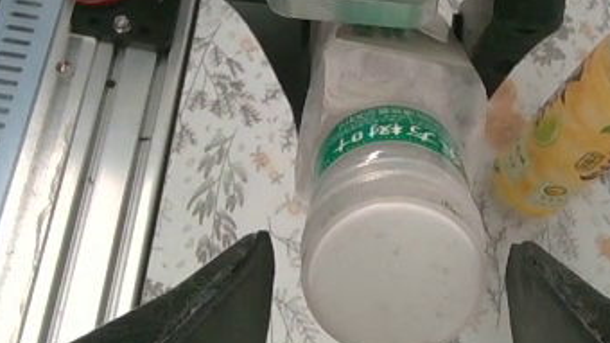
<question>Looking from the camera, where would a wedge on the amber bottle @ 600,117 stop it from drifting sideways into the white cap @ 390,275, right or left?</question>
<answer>left</answer>
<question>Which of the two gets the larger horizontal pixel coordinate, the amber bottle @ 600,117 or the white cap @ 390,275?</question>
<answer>the amber bottle</answer>
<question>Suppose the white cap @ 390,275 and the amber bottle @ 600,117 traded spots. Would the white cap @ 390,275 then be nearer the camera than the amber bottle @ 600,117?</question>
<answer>no</answer>
